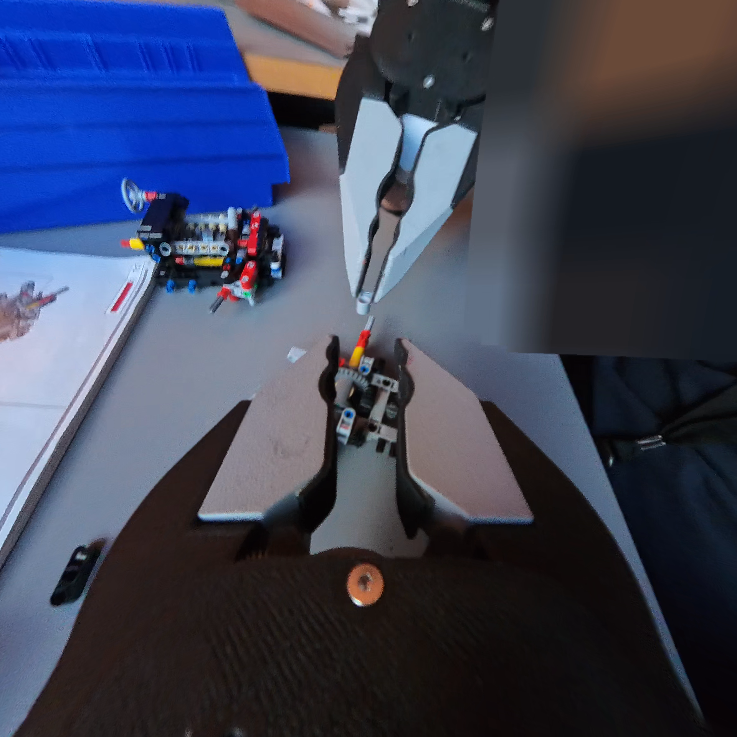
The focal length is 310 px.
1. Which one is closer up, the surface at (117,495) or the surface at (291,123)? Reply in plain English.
When the surface at (117,495) and the surface at (291,123) are compared by distance to the camera, the closer is the surface at (117,495).
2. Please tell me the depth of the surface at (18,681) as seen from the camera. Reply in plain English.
The estimated depth of the surface at (18,681) from the camera is 127 mm.
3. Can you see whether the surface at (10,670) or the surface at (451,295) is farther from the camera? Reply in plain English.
Between the surface at (451,295) and the surface at (10,670), the one that lies farther from the camera is the surface at (451,295).
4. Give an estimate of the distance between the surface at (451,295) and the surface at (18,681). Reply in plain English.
The segment joining the surface at (451,295) and the surface at (18,681) has a length of 329 mm.
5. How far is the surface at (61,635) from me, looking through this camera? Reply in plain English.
As far as I can tell, the surface at (61,635) is 136 mm from the camera.
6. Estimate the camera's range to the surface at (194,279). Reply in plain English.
The camera depth at the surface at (194,279) is 244 mm.
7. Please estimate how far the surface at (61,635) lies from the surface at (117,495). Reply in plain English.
In the real scene, the surface at (61,635) and the surface at (117,495) are separated by 58 mm, point to point.
